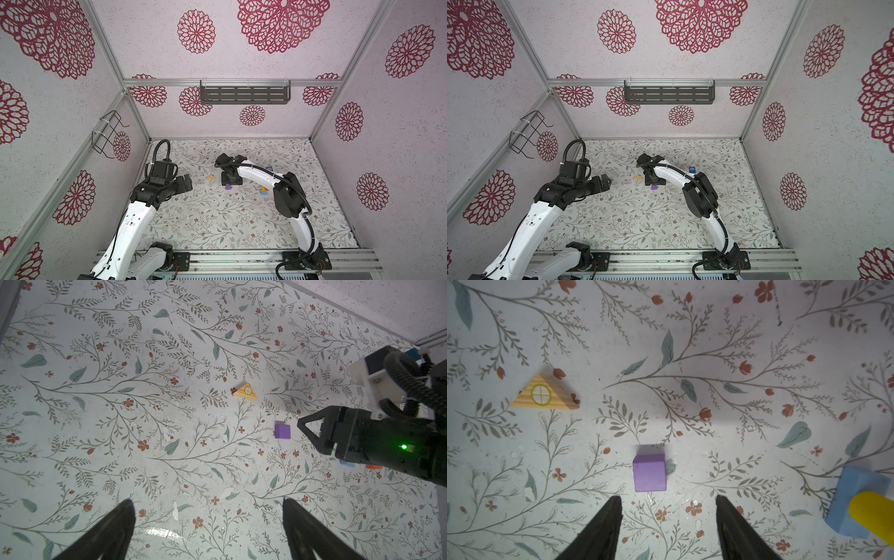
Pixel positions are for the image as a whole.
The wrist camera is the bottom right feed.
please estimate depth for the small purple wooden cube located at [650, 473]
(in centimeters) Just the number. 15
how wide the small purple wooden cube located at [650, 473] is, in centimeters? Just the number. 3
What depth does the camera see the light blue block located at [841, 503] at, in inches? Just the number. 6
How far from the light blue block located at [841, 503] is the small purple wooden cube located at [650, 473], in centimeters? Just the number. 19
